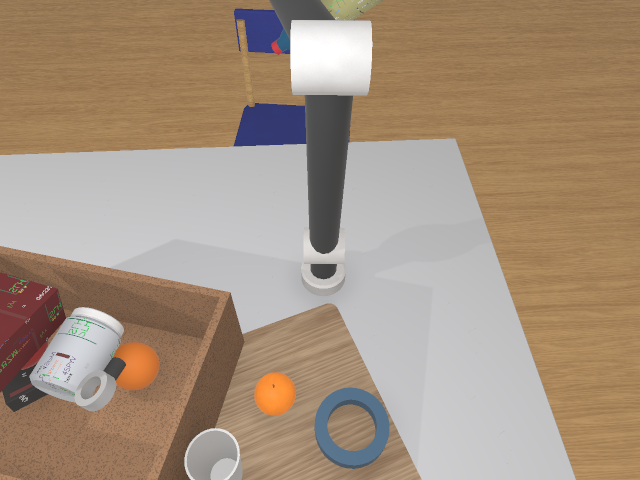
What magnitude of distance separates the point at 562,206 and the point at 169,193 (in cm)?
189.7

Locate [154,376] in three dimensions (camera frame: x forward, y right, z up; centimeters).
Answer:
(74.5, -26.4, -21.7)

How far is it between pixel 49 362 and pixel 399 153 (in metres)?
0.824

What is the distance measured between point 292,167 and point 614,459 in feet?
4.744

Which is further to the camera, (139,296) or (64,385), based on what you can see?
(139,296)

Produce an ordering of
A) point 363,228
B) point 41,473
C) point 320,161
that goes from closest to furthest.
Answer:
point 320,161 → point 41,473 → point 363,228

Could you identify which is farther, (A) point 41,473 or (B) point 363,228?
(B) point 363,228

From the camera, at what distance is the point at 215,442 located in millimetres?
653

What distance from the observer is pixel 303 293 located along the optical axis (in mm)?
882

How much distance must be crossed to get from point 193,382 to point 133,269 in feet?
1.272

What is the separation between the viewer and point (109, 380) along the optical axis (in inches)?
25.07

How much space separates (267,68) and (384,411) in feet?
8.400

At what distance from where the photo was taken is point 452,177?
3.506 ft

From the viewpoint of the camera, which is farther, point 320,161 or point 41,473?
point 41,473

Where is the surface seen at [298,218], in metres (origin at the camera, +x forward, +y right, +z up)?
(0.992, -0.046, 0.046)

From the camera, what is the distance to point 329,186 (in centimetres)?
59.0

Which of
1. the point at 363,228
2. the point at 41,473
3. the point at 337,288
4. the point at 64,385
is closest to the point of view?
the point at 64,385

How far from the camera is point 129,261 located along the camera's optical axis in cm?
92.3

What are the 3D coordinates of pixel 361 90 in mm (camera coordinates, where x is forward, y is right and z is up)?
(422, 37, 135)

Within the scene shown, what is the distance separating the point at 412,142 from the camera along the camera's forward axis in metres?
1.139

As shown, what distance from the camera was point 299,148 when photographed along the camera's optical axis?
1124 millimetres

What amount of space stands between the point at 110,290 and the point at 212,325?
0.209m

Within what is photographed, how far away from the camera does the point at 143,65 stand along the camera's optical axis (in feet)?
9.476
